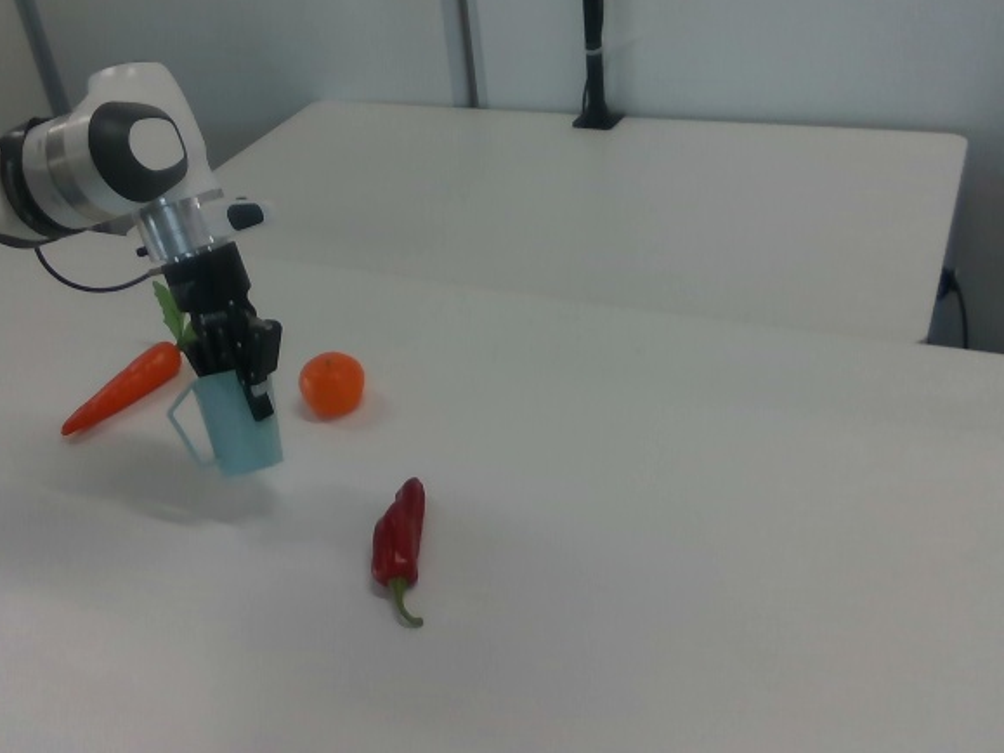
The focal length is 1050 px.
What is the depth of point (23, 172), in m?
0.90
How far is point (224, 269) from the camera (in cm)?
100.2
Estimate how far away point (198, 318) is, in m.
1.05
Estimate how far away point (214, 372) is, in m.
1.06
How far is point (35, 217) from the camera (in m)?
0.91
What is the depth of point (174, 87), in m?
0.99
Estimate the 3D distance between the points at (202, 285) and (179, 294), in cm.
2.7
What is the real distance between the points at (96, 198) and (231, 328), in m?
0.19
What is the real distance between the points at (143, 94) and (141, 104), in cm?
1.9
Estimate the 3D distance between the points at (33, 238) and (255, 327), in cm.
21.3
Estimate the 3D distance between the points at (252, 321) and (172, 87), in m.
0.23
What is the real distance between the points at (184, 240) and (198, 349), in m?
0.13
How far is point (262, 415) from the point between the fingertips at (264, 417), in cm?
1.2
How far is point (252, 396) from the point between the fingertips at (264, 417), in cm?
3.0
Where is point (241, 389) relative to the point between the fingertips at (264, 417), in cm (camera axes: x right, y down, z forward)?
-2.0, -2.9, -1.3
